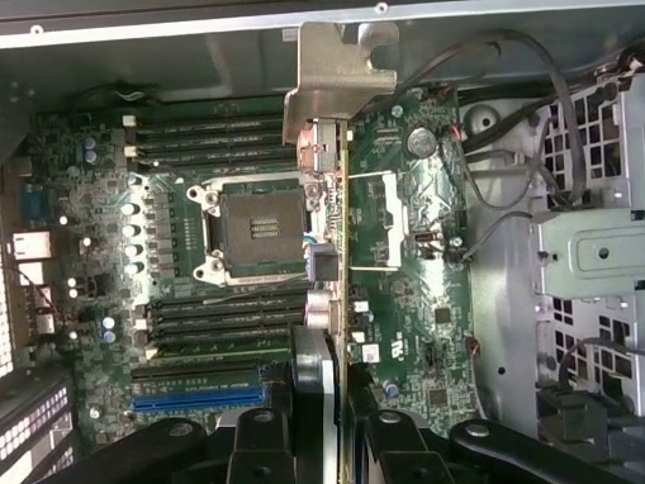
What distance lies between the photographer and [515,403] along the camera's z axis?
0.38 meters

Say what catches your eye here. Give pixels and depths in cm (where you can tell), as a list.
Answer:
- motherboard (204,224): 34.1 cm
- gpu (322,300)
- silver metal bracket (327,109): 13.4 cm

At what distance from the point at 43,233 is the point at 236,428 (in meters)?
0.26

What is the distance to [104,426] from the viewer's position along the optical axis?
0.34m

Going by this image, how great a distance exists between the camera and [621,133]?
0.944 ft

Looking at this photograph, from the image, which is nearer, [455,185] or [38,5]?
[38,5]

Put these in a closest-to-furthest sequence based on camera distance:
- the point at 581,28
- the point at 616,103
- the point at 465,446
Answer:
the point at 465,446 < the point at 581,28 < the point at 616,103

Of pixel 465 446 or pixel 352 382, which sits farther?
pixel 352 382

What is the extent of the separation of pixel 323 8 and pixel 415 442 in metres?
0.17

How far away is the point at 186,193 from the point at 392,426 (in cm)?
26.8

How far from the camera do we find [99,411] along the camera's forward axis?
34.4 centimetres

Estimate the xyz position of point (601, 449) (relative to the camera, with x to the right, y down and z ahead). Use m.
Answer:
(0.159, 0.119, 0.296)

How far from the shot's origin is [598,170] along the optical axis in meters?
0.31

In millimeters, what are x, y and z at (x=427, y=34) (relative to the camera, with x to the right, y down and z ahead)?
(48, -95, 229)

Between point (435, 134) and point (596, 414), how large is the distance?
19.9cm

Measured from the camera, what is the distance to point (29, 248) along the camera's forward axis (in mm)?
306

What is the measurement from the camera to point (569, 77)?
0.36m

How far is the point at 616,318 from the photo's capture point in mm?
307
